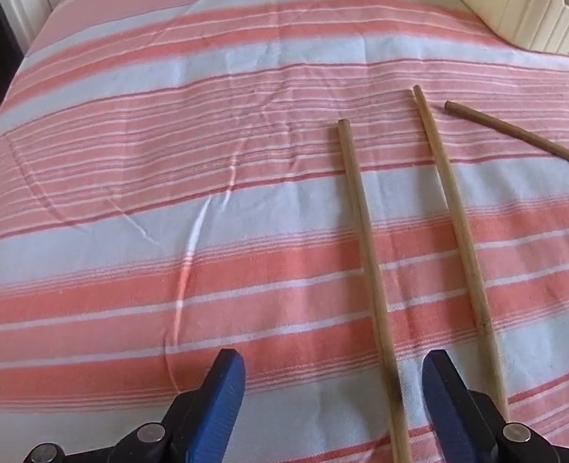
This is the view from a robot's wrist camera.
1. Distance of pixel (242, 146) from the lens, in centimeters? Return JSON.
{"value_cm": 17.8}
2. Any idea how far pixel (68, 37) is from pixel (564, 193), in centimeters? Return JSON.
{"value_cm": 36.5}
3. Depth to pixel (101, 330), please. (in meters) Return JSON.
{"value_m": 0.136}
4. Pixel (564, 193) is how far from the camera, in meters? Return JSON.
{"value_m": 0.161}
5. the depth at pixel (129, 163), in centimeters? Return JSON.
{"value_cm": 17.7}
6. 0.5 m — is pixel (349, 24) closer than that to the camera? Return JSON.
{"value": true}
